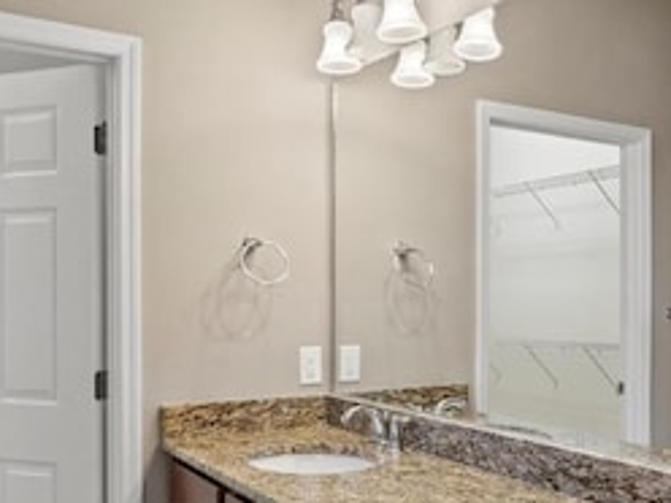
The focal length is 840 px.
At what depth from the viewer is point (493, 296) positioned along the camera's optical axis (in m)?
2.18

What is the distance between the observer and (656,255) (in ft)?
5.48

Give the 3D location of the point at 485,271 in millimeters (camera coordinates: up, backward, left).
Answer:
(-56, -2215, -408)

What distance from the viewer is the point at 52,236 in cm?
262

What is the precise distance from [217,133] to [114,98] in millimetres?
306

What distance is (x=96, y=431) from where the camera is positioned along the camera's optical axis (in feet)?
8.28

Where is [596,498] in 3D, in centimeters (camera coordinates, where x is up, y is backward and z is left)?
(-52, -169, -55)

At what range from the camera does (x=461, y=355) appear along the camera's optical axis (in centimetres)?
229

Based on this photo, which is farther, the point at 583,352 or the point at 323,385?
the point at 323,385

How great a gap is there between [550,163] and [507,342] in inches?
18.6

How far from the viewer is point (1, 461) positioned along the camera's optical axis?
267cm

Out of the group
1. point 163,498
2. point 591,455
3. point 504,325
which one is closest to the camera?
point 591,455

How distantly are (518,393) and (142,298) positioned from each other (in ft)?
3.72

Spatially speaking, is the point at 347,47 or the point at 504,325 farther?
the point at 347,47

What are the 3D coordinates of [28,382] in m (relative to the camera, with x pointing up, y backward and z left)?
(-0.40, -2.63, 0.90)

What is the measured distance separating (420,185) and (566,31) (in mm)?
694

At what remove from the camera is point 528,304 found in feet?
6.73

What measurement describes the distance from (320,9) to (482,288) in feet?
3.89

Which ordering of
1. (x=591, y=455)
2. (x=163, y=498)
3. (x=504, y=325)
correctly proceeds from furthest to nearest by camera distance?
(x=163, y=498) → (x=504, y=325) → (x=591, y=455)

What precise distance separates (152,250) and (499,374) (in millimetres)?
1083

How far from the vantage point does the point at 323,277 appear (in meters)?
2.80

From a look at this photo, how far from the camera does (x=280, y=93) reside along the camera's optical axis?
277 cm
